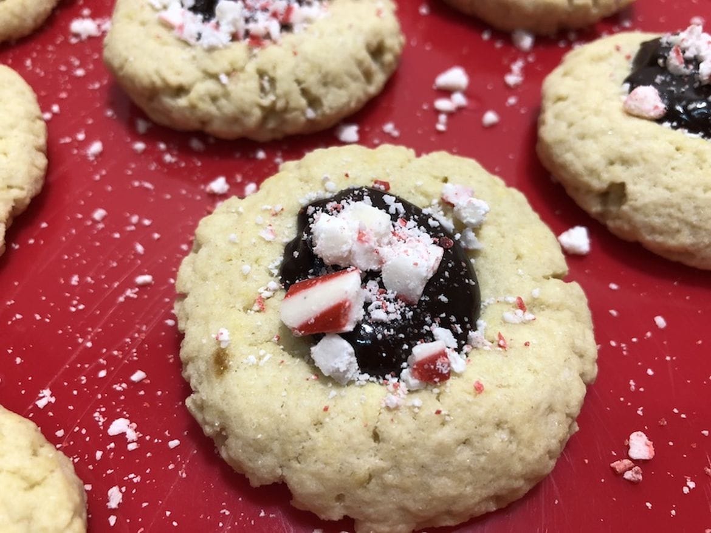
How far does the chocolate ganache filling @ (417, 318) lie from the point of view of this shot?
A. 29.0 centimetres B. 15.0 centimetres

B. 15.0 centimetres

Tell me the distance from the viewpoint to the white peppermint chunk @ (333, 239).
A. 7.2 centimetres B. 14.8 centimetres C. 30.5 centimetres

B. 14.8 centimetres

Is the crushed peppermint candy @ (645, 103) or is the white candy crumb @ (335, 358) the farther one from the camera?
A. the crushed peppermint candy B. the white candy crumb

A. the crushed peppermint candy

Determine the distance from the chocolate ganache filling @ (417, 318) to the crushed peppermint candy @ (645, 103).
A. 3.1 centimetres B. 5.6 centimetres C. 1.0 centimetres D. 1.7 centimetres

B. 5.6 centimetres

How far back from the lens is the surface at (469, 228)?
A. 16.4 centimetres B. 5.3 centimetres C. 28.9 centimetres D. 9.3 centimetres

A. 16.4 centimetres

